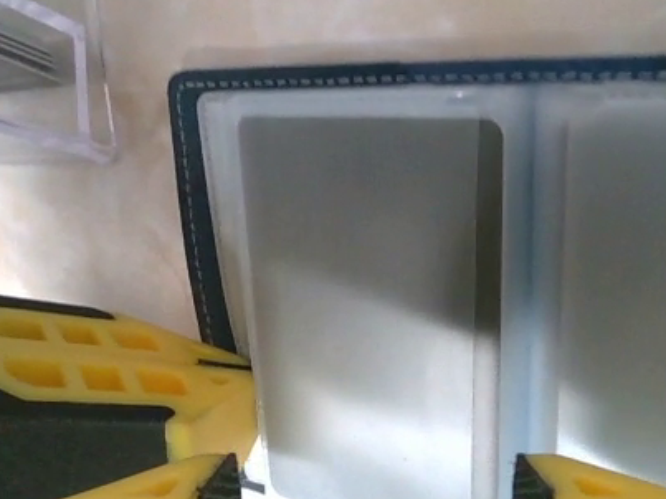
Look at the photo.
Input: How far is the grey credit card @ (366,316) to point (108,25)? No need to be exact. Answer in a sentence.
Output: That's roughly 99 mm.
Input: When you look at this picture and think about how far things are from the camera, which would you say is nearer, point (587,88) or point (293,111)? Answer in a sentence.
Output: It looks like point (587,88) is nearer.
Input: what depth is the grey credit card @ (366,316) at
No need to be exact. Tell me briefly.
Output: Around 124 mm.
Input: Work out how far point (47,456) is from the camera's viewpoint. No need to be exact. Tell me briefly.
Output: Estimated at 106 mm.
Input: I want to know how far point (637,369) is from the camera. No need to be exact. Answer in a sentence.
Output: It's roughly 103 mm from the lens.
Input: Any idea how far point (47,456) is from point (637,369)? No need to be exact. Tell me briefly.
Output: ~96 mm
Input: How far from the camera would you say point (481,223) is? No need to be exact. Tell me briefly.
Output: Somewhere near 107 mm.
Input: What distance is point (567,387) from the camera at? No need to be exact. Tell me briefly.
Output: 110 mm or so.
